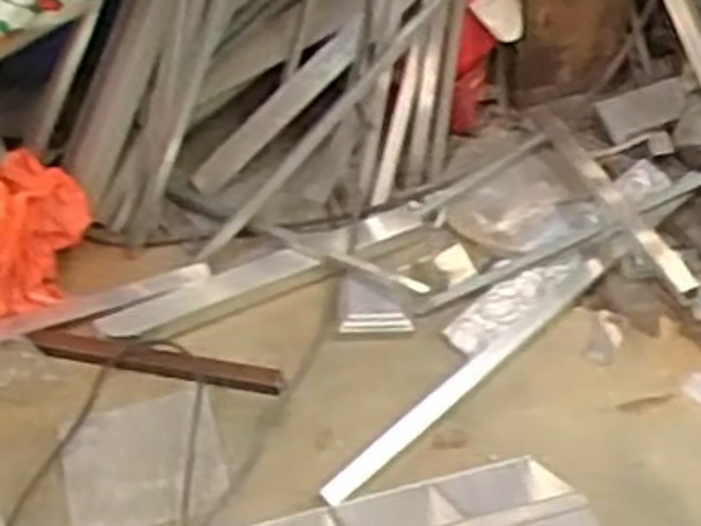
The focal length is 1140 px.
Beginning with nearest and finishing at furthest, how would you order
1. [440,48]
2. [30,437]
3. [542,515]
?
[542,515] < [30,437] < [440,48]

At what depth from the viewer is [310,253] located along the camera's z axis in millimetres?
1576

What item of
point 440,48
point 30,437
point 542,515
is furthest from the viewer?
point 440,48

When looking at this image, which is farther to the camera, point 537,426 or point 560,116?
point 560,116

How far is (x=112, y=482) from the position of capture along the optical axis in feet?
4.53

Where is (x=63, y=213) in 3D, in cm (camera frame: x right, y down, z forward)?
(-39.0, -6.7, 154.4)

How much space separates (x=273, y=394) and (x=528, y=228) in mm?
431

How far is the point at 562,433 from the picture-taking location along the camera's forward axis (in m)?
1.44

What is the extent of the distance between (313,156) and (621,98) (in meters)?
0.48

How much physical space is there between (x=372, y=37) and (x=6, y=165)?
554 mm

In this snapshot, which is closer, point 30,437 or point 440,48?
point 30,437

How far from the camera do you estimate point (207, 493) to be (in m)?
1.38

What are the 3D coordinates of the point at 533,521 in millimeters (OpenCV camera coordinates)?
(76, 106, 479)

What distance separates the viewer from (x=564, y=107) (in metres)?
1.73

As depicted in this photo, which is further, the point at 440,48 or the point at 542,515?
the point at 440,48

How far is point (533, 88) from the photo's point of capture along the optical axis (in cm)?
174.4

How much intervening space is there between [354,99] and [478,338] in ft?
1.21

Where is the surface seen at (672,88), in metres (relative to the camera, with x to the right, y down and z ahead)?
(0.483, -0.261, 1.711)

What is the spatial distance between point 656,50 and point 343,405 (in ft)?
2.50

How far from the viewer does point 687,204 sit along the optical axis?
1.59m

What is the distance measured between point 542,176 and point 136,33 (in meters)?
0.64

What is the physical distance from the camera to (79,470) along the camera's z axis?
138.6cm

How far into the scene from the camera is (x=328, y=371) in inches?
58.38
